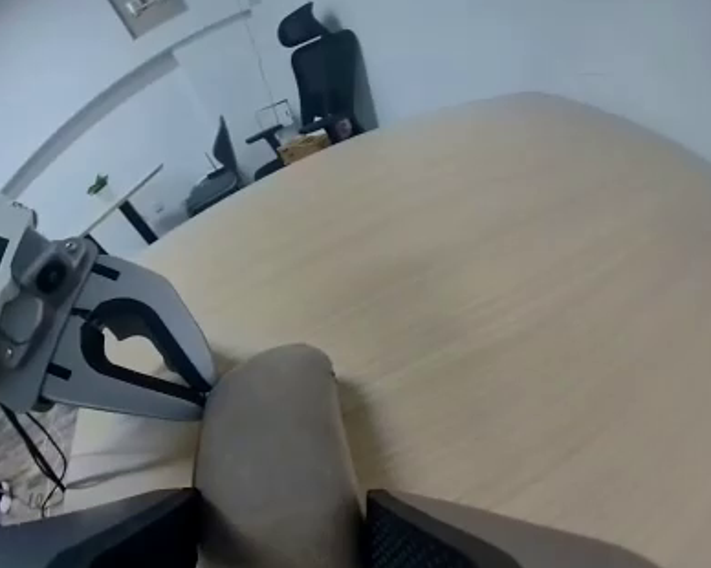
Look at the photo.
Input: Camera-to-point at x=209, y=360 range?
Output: It's roughly 14.2 centimeters from the lens.
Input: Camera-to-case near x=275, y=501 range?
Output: It's roughly 6.5 centimeters from the lens.
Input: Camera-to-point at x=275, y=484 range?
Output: It's roughly 6.9 centimeters from the lens.
